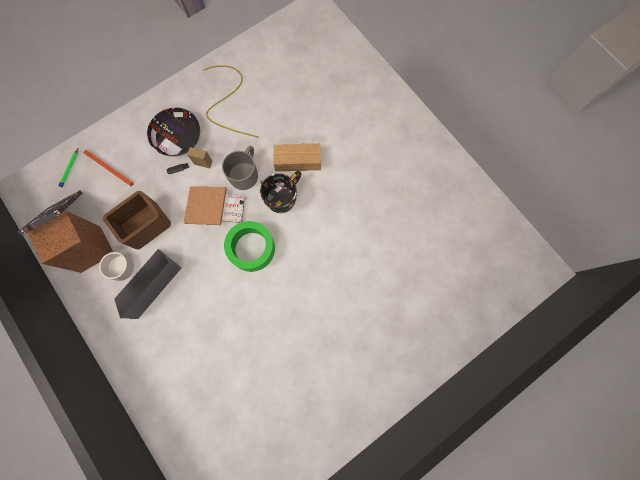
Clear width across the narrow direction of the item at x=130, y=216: 6.5 centimetres
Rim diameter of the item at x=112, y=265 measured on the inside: 5.4 centimetres
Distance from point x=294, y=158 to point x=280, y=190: 8.2 centimetres
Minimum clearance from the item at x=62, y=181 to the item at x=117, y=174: 1.7 centimetres
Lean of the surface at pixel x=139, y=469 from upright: 0°
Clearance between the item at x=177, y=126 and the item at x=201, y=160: 1.1 centimetres
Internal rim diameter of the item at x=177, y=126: 12.3 centimetres
